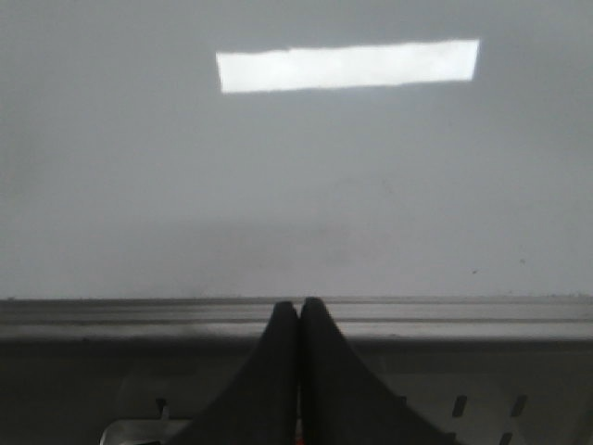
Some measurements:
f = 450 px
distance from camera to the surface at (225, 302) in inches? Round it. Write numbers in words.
Eight inches
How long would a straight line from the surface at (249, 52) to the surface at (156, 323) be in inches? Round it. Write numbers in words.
Five inches
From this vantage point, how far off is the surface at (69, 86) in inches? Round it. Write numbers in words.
Nine inches
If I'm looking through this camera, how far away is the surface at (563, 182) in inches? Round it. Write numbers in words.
Eight inches
